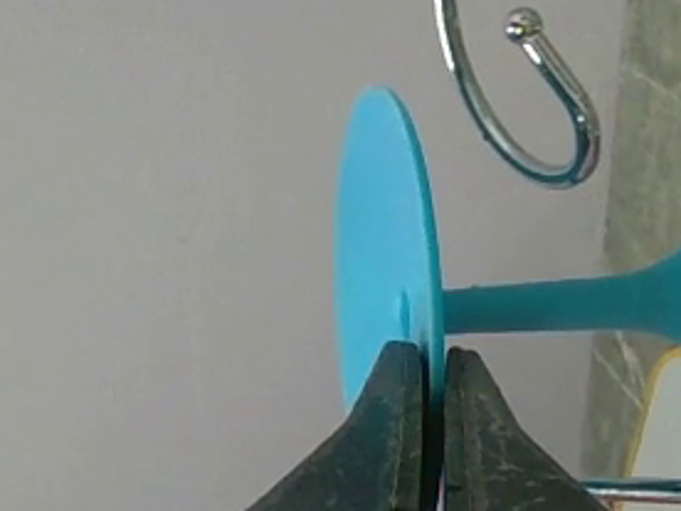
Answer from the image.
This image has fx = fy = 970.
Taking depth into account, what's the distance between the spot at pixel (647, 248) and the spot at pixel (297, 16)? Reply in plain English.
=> approx 11.3 inches
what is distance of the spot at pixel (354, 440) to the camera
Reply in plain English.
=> About 4.1 inches.
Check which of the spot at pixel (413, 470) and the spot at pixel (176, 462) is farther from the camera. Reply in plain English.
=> The spot at pixel (176, 462) is more distant.
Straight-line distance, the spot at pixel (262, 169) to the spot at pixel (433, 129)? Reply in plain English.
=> About 4.5 inches apart.
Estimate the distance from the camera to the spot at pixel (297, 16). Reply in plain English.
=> Around 21.7 inches.
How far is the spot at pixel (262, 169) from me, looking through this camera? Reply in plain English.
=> Estimated at 22.8 inches.
